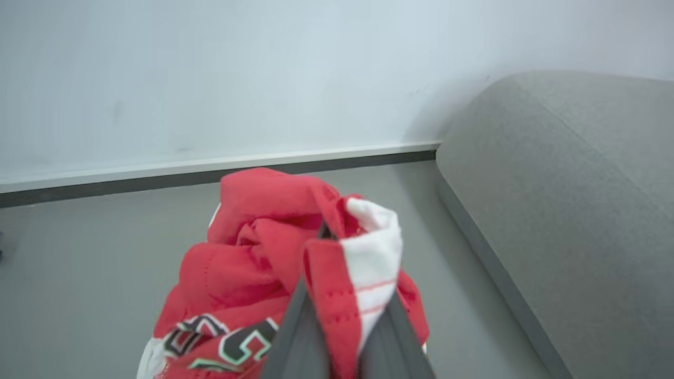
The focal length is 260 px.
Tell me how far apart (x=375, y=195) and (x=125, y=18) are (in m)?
0.561

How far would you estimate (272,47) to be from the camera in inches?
16.59

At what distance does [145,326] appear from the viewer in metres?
0.407

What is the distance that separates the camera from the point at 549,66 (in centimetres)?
62.5

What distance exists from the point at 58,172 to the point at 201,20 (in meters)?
0.419

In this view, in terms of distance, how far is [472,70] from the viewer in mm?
573

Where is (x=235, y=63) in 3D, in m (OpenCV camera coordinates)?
(-0.172, -0.229, 0.424)

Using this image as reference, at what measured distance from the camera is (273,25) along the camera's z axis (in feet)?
1.298

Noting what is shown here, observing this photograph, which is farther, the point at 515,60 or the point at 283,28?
the point at 515,60

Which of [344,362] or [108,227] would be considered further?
[108,227]

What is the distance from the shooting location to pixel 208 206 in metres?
0.564

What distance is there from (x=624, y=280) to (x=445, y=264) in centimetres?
29.6

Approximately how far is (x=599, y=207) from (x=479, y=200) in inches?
7.27

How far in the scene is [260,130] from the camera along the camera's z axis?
54.0 cm

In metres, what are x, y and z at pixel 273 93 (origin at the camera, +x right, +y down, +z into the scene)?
(-0.124, -0.202, 0.486)

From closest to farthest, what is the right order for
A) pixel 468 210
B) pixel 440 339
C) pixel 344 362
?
pixel 344 362 < pixel 440 339 < pixel 468 210

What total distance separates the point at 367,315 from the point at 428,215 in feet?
2.058

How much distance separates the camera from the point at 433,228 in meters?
0.625

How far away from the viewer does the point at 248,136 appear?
0.543 meters

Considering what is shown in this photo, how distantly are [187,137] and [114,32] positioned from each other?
0.197 m

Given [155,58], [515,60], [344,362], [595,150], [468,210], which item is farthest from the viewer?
[515,60]

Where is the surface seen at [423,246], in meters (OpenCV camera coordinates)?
(0.196, 0.107, 0.588)
